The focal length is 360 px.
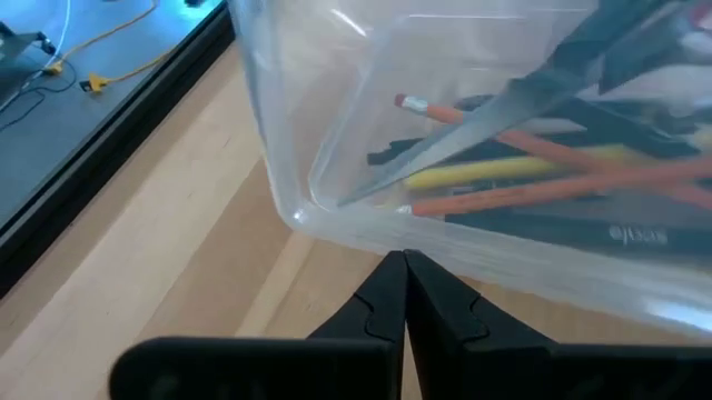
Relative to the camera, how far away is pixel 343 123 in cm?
21.3

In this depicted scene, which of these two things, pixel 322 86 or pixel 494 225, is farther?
pixel 322 86

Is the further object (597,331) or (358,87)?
(358,87)

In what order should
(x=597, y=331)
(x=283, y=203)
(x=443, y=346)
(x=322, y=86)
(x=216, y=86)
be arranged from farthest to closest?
(x=216, y=86)
(x=322, y=86)
(x=283, y=203)
(x=597, y=331)
(x=443, y=346)

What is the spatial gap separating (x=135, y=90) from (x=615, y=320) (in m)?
0.303

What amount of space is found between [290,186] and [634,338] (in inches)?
6.36

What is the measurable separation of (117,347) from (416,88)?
0.206 meters

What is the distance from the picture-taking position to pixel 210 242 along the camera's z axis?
0.189 metres

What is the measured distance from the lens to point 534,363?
36 millimetres

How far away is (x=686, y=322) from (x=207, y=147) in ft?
0.818

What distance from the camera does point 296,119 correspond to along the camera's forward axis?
0.221 metres

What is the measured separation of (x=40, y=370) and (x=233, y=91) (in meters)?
0.192

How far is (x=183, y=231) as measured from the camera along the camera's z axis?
0.197 m

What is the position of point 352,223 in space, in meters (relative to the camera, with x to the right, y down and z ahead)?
(-0.003, 0.010, 0.174)

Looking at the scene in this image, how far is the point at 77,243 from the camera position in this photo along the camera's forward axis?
0.207 m

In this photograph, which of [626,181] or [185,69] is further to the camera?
[185,69]

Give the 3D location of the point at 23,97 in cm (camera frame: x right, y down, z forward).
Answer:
(-190.7, -60.7, 203.0)

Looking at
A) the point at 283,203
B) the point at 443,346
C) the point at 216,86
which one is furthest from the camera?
the point at 216,86

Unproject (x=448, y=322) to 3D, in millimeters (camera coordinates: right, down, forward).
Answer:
(16, 21, 63)

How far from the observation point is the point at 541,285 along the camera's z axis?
141mm

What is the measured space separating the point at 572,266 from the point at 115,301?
21.4 centimetres

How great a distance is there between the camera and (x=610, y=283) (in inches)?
5.38

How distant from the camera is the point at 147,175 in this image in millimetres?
227
